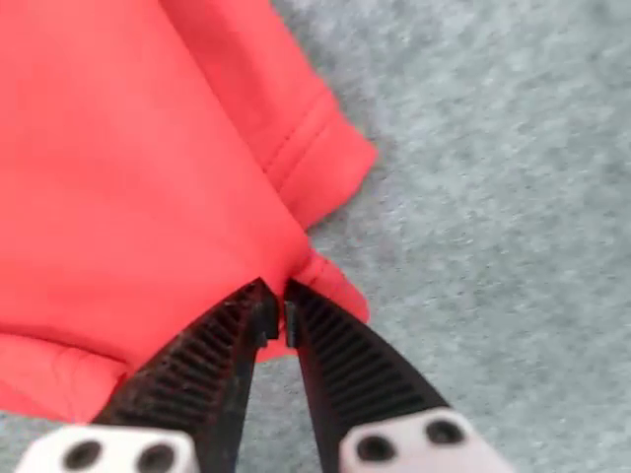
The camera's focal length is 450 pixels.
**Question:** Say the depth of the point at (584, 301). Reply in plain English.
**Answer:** Looking through the camera, the point at (584, 301) is about 18.1 centimetres away.

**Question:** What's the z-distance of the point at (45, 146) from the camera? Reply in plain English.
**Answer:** Relative to the camera, the point at (45, 146) sits at a depth of 13.2 centimetres.

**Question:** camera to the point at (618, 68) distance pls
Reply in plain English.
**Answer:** The estimated depth of the point at (618, 68) from the camera is 14.0 centimetres.

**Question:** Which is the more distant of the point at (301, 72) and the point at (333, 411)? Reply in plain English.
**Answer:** Between the point at (301, 72) and the point at (333, 411), the more distant from the lens is the point at (301, 72).

